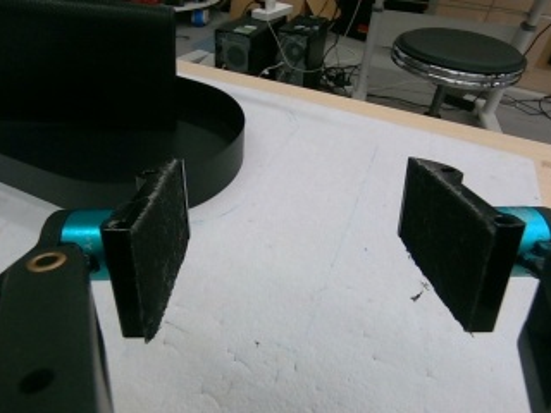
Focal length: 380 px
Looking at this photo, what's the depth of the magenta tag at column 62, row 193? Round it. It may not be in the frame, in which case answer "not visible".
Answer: not visible
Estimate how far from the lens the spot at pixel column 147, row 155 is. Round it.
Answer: 29 centimeters
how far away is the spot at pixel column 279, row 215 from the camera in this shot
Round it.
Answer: 25 centimeters
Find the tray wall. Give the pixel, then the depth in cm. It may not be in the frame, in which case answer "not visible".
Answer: column 209, row 143, 30 centimeters
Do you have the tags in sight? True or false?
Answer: False
